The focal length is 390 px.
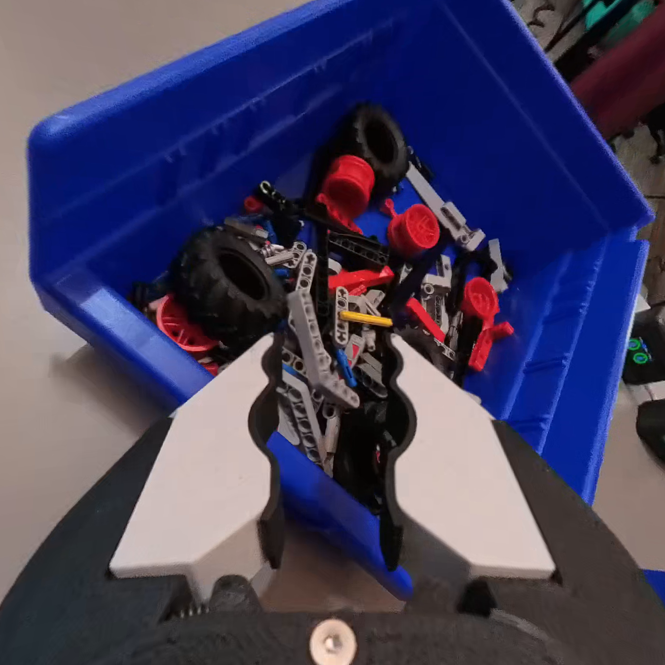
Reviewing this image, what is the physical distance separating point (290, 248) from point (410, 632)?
0.681 ft

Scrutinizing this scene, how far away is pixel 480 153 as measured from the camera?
0.309 meters

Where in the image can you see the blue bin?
(219, 72)

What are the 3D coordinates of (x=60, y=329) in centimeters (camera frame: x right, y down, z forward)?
(-11.9, 0.1, 17.4)

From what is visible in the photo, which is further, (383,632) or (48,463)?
(48,463)

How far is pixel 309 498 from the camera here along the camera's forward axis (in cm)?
14.9

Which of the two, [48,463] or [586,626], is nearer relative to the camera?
[586,626]

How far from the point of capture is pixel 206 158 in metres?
0.165

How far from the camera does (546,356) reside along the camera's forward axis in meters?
0.236

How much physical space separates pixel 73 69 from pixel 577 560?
290 millimetres

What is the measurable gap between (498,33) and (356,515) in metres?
0.297

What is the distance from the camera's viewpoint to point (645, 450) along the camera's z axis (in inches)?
17.16

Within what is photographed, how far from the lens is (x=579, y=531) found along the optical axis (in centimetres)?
6.4

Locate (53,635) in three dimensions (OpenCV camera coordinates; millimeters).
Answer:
(-38, 42, 50)

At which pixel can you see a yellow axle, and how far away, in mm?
(363, 319), 218 mm

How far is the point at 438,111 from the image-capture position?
308 mm

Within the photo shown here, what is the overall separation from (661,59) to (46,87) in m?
0.409

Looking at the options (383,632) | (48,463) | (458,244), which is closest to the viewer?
(383,632)

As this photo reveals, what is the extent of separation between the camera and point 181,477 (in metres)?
0.074
